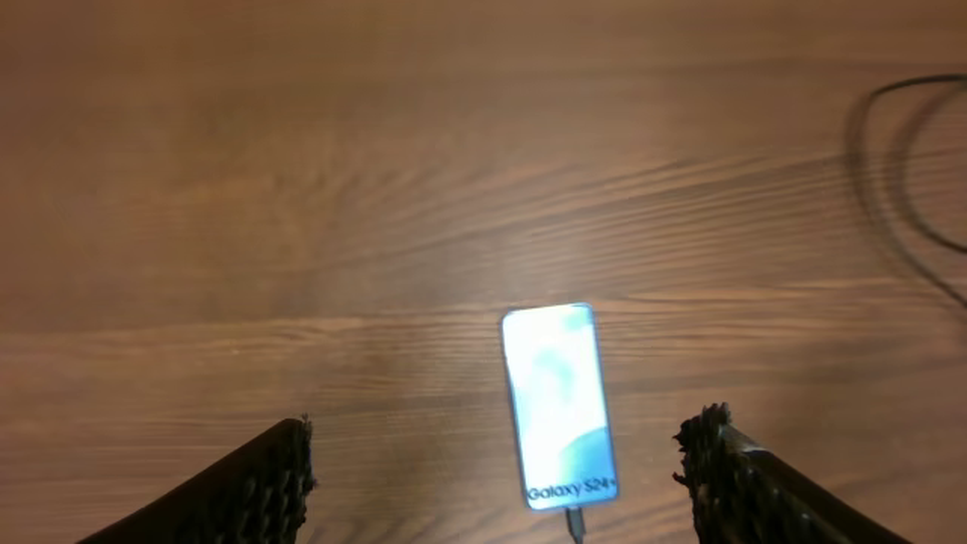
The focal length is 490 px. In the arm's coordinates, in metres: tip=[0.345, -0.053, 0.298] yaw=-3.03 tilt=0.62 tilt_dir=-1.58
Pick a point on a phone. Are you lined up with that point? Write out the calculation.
Phone: pixel (568, 475)
Spot straight below the gripper: (449, 373)
Offset right in the image ≈ 0.096 m
Offset up in the image ≈ -0.078 m
Image right, in the arm's axes = (cos(yaw), sin(yaw)) = (cos(-3.03), sin(-3.03)) = (-0.994, -0.111)
Image up, in the arm's axes = (-sin(yaw), cos(yaw)) = (0.111, -0.994)
Move = offset right × image right + offset up × image up = 0.096 × (-0.994, -0.111) + (-0.078) × (0.111, -0.994) = (-0.104, 0.067) m
New position = tip + move = (0.345, -0.053) + (-0.104, 0.067) = (0.241, 0.014) m
Length of the move = √((-0.104)² + 0.067²) = 0.124 m
Lined up (within 0.02 m)? 0.124 ≥ 0.02, so no
